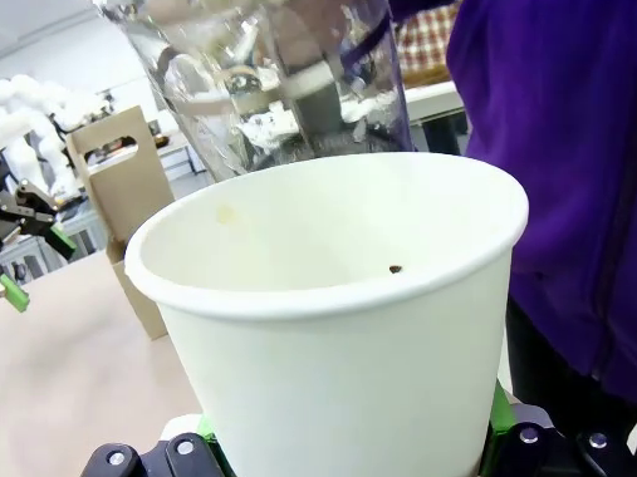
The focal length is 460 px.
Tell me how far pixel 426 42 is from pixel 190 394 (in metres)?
2.29

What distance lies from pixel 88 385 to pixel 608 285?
1.446 feet

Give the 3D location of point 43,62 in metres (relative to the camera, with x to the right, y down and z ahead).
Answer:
(-3.735, -2.424, 5.125)

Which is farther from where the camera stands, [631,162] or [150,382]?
[150,382]

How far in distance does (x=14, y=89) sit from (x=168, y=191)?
178.6 centimetres

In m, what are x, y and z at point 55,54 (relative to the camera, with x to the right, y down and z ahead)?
(-3.561, -2.522, 5.166)

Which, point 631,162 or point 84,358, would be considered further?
point 84,358

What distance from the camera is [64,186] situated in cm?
259.7

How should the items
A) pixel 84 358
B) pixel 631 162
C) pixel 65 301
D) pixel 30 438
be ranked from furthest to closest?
pixel 65 301
pixel 84 358
pixel 30 438
pixel 631 162

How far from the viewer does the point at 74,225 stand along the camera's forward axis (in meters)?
1.85

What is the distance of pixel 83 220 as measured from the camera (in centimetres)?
186.8

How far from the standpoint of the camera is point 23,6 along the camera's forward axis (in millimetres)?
3796

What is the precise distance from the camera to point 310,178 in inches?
5.65

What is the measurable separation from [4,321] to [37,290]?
0.336 ft

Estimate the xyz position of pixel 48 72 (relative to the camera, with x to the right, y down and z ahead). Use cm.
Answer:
(-366.3, -228.5, 518.9)

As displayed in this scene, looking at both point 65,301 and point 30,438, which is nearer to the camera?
point 30,438

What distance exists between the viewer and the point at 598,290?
0.23 m

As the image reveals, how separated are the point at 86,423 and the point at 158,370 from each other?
3.37 inches

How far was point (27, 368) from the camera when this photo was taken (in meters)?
0.45

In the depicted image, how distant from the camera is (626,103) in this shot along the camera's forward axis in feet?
0.56

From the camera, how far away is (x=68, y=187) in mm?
2622

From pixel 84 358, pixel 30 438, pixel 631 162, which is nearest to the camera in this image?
pixel 631 162
